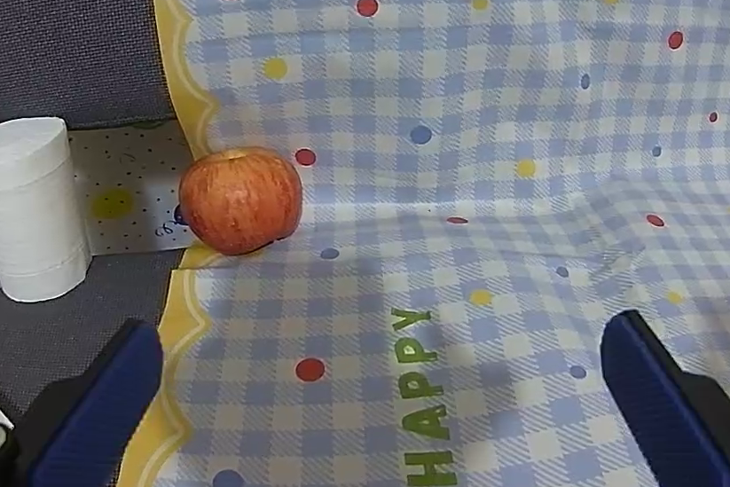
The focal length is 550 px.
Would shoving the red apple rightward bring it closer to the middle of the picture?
yes
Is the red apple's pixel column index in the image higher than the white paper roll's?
yes
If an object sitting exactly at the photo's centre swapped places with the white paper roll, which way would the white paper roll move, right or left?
right
